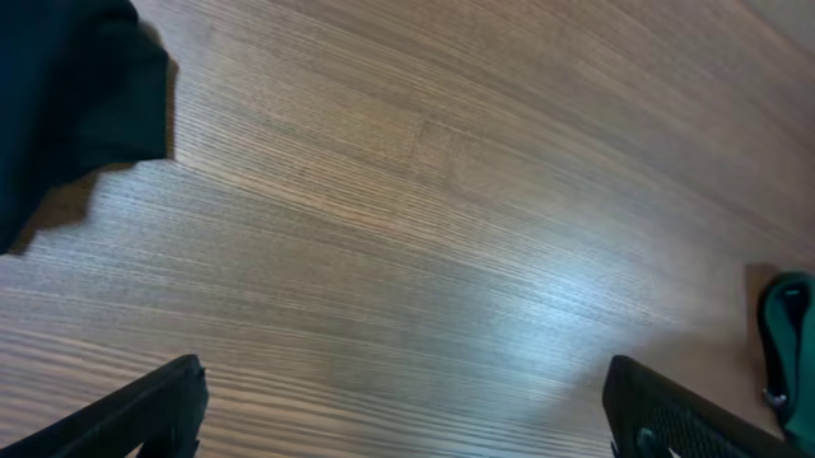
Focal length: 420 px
- Estimate the straight-line distance from the gripper tips to the garment at 83,62. I need it in mm. Return JSON.
- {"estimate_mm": 242}
